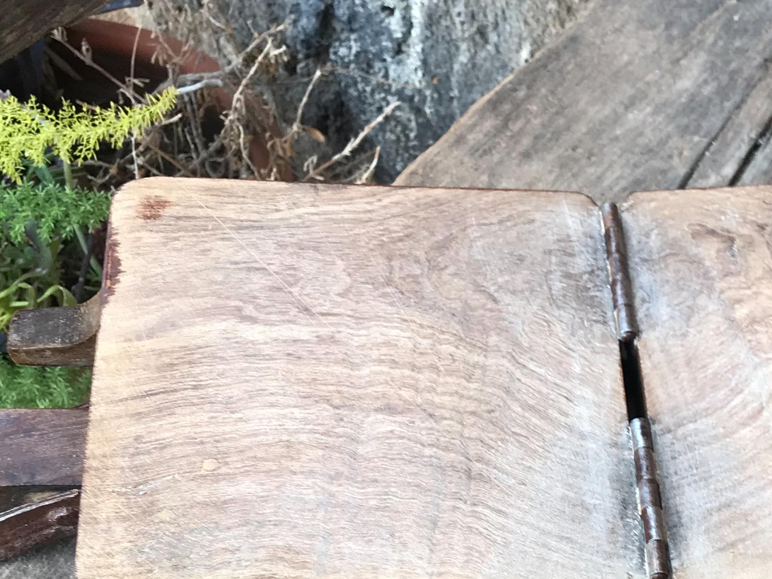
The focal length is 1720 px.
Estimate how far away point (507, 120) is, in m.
0.735
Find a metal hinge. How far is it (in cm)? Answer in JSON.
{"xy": [636, 409], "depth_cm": 60.6}
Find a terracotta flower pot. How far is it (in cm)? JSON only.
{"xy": [153, 70], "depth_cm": 103.5}
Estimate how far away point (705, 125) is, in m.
0.739
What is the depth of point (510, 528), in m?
0.550
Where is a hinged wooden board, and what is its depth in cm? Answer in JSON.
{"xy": [354, 429], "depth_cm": 55.7}
